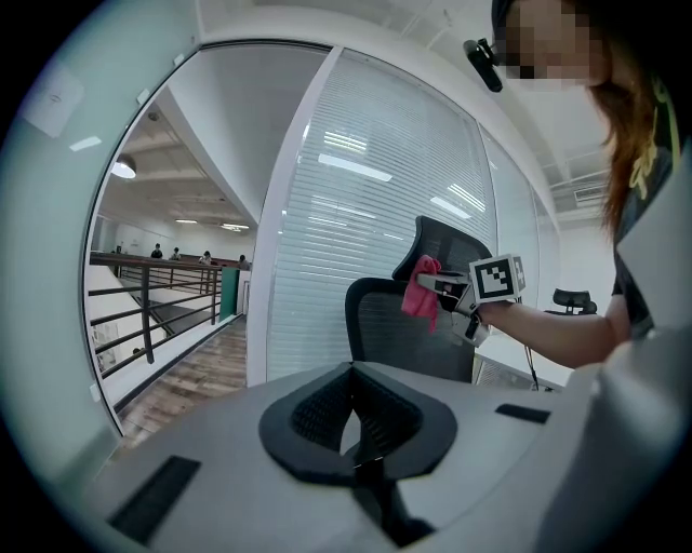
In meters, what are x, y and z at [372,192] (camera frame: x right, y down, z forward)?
(0.084, -0.288, 0.511)

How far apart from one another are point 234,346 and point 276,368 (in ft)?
6.72

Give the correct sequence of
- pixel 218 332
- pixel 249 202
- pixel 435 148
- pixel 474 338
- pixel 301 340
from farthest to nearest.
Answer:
pixel 249 202, pixel 218 332, pixel 435 148, pixel 301 340, pixel 474 338

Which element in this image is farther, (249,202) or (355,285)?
(249,202)

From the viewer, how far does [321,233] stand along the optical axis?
45.7 centimetres

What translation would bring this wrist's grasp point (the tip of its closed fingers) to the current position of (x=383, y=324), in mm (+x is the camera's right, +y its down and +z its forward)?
(84, 67, 298)

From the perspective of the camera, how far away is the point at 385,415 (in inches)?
2.74

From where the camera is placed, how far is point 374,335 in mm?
396

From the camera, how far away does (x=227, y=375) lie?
1212mm

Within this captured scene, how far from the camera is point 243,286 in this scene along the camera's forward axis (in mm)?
3097

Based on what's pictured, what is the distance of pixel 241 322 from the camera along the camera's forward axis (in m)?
2.89

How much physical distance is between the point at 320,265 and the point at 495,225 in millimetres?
1053

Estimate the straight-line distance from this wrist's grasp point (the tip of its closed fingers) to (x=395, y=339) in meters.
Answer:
0.34

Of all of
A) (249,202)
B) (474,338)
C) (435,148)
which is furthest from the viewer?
(249,202)

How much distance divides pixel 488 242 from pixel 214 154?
103.39 inches

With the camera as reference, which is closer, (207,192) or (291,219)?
(291,219)

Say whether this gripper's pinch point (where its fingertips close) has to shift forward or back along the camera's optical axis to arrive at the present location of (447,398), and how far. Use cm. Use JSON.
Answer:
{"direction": "back", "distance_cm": 5.3}

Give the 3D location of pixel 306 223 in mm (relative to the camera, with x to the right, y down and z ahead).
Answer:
(-117, -157, 444)

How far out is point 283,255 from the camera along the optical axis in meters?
0.42

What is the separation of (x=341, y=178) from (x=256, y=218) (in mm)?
3394

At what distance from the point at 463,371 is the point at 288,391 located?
0.65 m

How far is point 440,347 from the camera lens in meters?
0.45

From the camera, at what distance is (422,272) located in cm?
33.3

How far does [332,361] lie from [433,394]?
0.46 metres

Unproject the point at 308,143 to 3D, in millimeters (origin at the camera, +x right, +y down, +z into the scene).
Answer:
(-128, -444, 439)

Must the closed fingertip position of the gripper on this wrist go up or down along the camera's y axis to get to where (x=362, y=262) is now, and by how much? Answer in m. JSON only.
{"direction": "up", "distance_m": 0.100}

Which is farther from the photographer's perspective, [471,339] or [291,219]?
[291,219]
